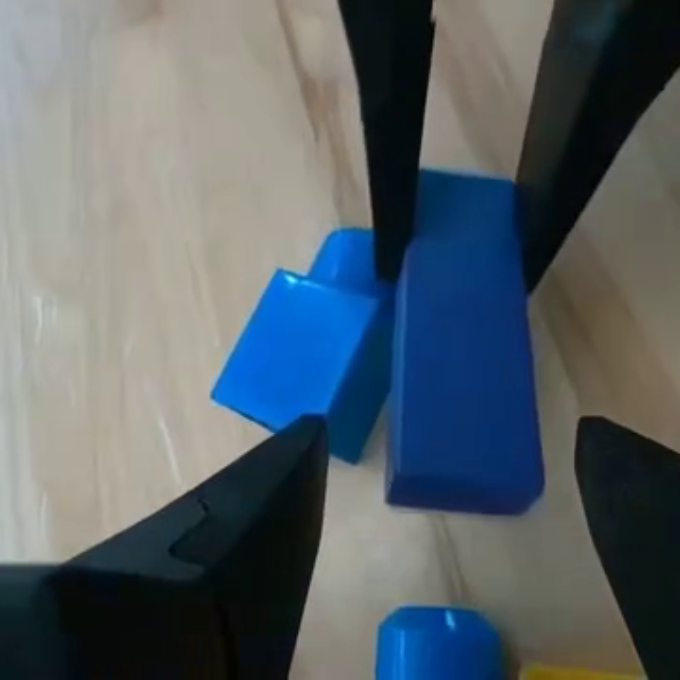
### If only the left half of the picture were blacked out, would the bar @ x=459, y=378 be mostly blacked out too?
No.

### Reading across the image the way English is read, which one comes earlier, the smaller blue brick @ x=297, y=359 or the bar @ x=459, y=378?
The smaller blue brick.

